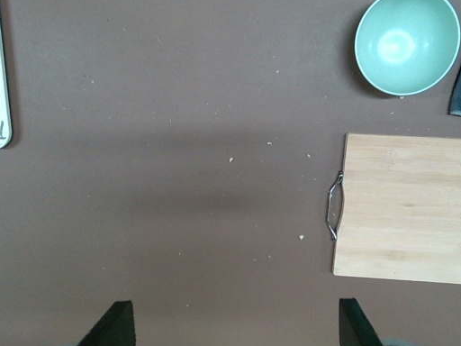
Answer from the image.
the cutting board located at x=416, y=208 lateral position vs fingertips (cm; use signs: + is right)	25.5
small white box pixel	not in view
